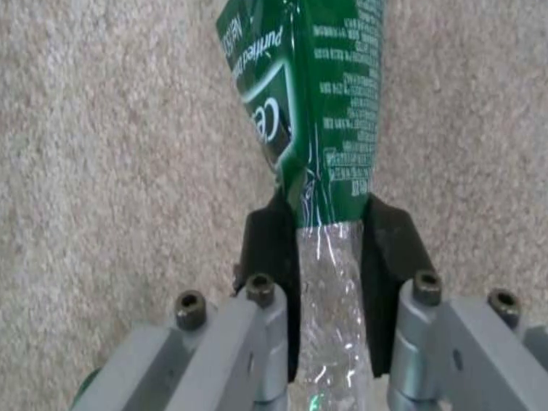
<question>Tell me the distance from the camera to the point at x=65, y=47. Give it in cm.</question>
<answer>Approximately 18.3 centimetres.</answer>
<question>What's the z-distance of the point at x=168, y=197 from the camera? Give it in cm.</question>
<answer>Approximately 17.4 centimetres.</answer>
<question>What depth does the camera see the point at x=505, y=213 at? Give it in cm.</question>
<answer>Approximately 14.3 centimetres.</answer>
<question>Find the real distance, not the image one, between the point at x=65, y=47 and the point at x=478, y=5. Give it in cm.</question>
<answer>Approximately 19.3 centimetres.</answer>
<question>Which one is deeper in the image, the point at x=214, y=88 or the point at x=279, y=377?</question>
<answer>The point at x=214, y=88.</answer>
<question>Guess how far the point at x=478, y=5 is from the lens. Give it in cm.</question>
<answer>Approximately 14.1 centimetres.</answer>
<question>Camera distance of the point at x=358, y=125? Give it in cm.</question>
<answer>Approximately 10.6 centimetres.</answer>
